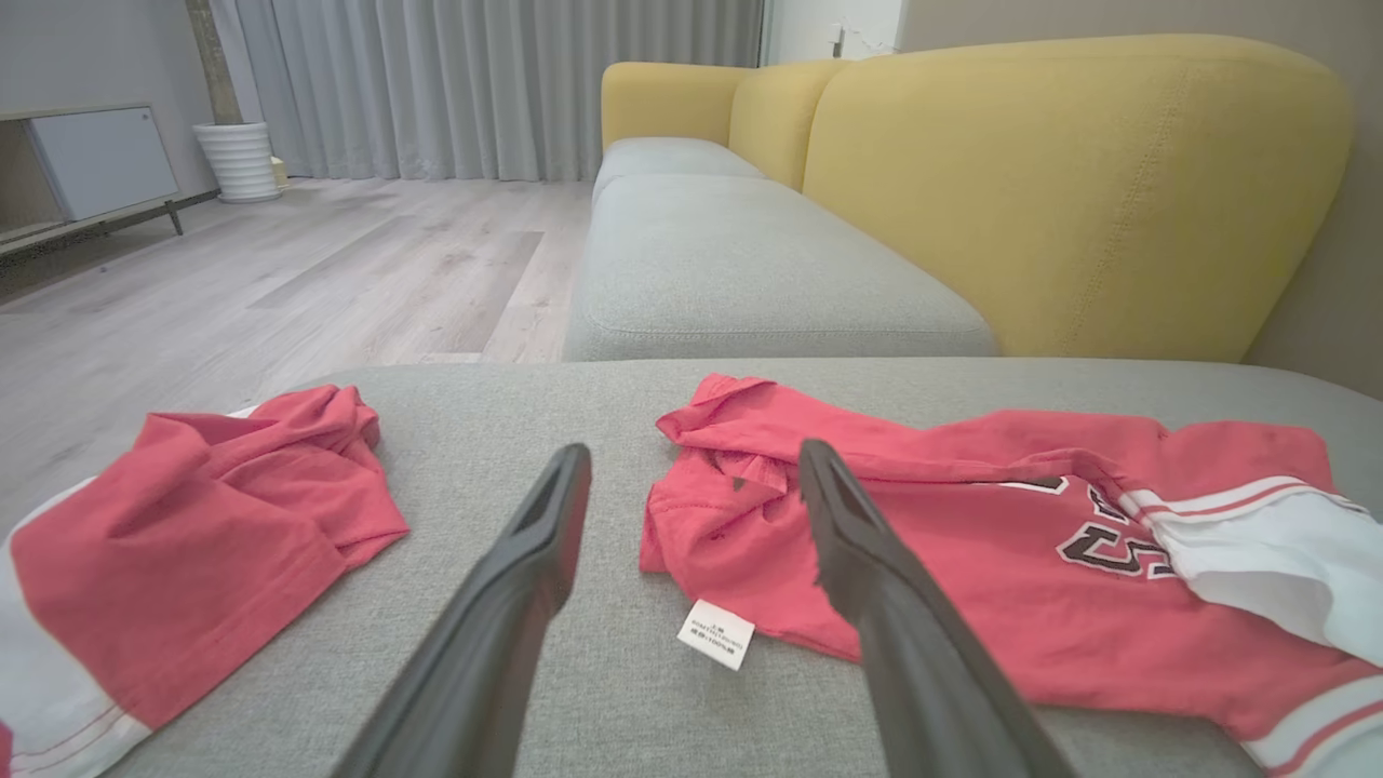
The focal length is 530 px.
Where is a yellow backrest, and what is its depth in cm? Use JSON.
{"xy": [1097, 176], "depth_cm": 58.7}
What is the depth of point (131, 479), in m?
0.19
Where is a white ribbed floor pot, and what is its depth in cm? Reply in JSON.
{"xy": [232, 142], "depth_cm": 255.0}
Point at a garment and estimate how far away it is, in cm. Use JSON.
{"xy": [170, 560], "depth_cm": 19.2}
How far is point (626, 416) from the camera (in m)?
0.37
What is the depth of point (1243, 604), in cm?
22.3
